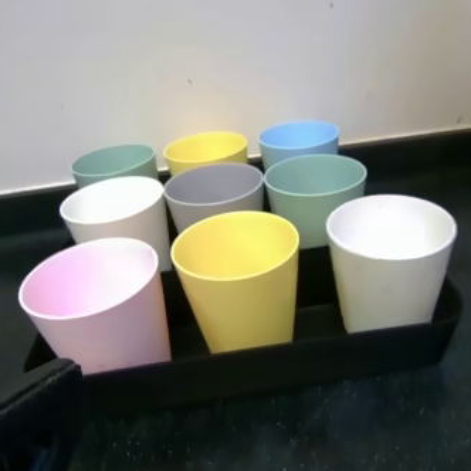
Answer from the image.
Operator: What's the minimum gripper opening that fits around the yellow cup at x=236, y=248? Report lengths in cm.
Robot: 6.5
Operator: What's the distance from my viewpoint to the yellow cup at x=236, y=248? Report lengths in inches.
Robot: 12.1
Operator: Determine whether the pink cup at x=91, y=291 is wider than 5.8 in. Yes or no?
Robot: No.
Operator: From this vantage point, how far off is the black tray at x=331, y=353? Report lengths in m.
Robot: 0.277
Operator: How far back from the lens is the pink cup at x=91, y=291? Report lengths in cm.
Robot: 29.1
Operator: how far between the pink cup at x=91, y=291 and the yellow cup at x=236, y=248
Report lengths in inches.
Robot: 3.8
